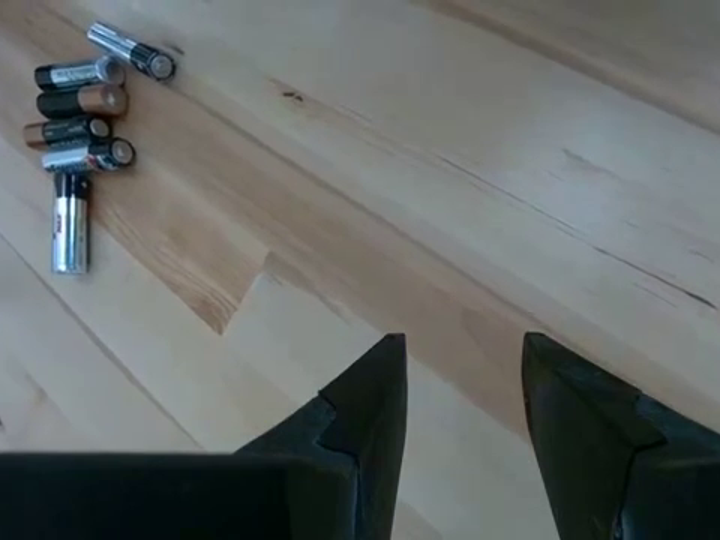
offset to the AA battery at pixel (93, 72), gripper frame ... left: 0.167 m, up: 0.066 m, forward: 0.156 m
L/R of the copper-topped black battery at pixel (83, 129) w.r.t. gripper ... left
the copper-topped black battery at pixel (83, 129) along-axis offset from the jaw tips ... 0.145 m
